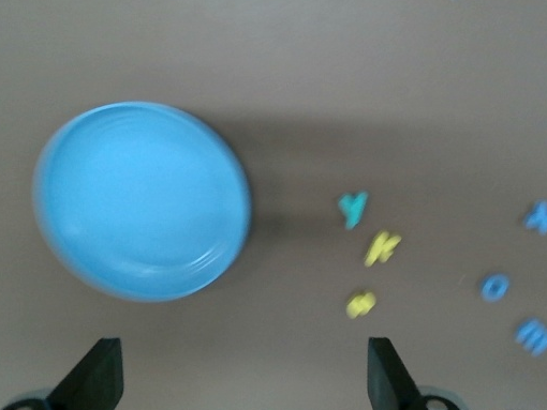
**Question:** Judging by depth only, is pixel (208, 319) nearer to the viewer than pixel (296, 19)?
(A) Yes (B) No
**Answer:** (B)

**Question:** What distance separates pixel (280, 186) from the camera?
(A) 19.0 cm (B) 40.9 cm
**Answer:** (B)

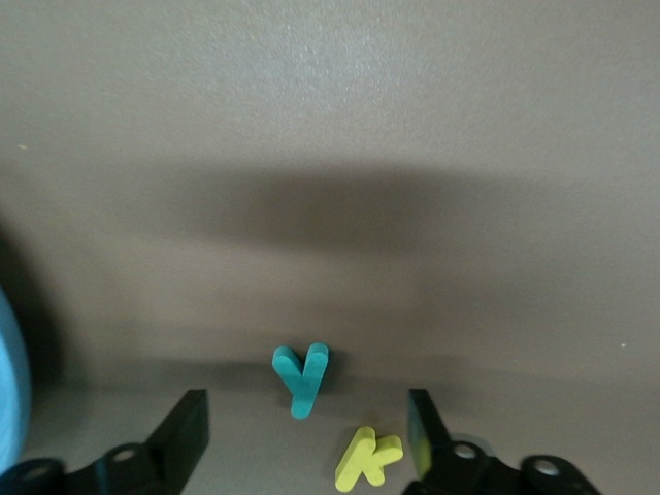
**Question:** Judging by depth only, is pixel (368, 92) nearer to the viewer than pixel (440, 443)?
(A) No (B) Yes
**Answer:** (A)

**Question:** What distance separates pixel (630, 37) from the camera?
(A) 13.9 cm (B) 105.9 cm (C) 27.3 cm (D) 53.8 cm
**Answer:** (A)

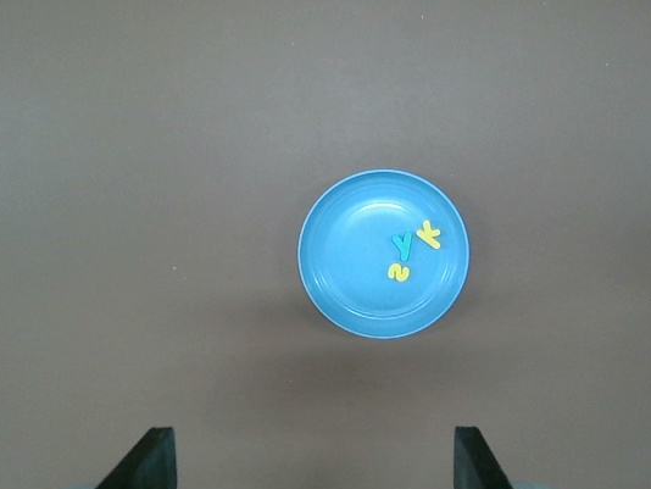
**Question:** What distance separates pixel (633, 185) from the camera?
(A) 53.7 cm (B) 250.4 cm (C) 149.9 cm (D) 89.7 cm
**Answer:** (A)

